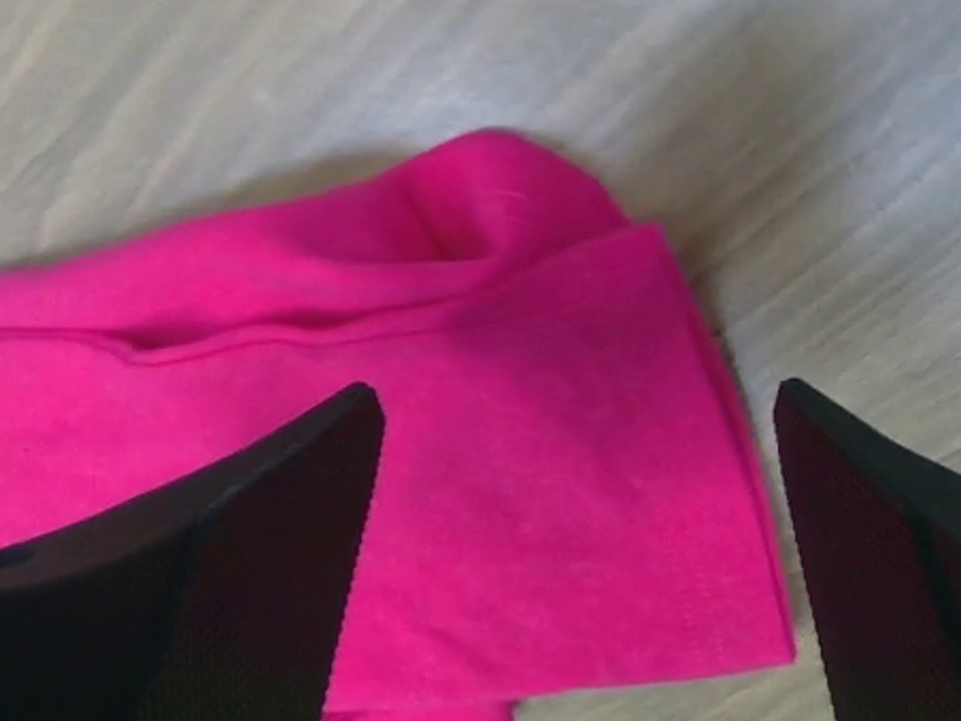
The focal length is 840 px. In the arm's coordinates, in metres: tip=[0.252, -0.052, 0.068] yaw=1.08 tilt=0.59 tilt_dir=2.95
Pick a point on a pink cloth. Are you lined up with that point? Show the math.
Pink cloth: pixel (568, 537)
Where the gripper would land: (615, 327)
Gap right in the image ~ -0.013 m
Gap up in the image ~ -0.058 m
Image right, in the arm's axes = (cos(yaw), sin(yaw)) = (cos(1.08), sin(1.08)) = (0.471, 0.882)
Image up, in the arm's axes = (-sin(yaw), cos(yaw)) = (-0.882, 0.471)
Move = gap right * image right + gap up * image up = -0.013 * (0.471, 0.882) + (-0.058) * (-0.882, 0.471) = (0.045, -0.039) m
Target = tip + move = (0.252, -0.052) + (0.045, -0.039) = (0.297, -0.091) m
Length of the move = sqrt(0.045**2 + (-0.039)**2) = 0.060 m
Lined up (within 0.02 m)? 0.060 >= 0.02, so no
